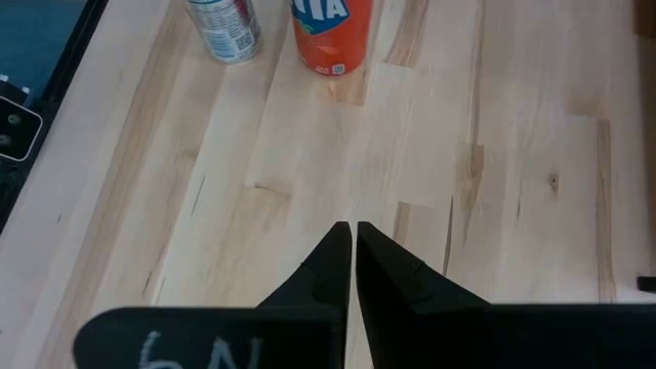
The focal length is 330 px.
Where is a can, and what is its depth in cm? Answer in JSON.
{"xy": [223, 18], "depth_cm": 25.8}
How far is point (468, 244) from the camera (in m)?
0.269
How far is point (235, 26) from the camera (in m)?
0.269
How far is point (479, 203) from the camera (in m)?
0.277
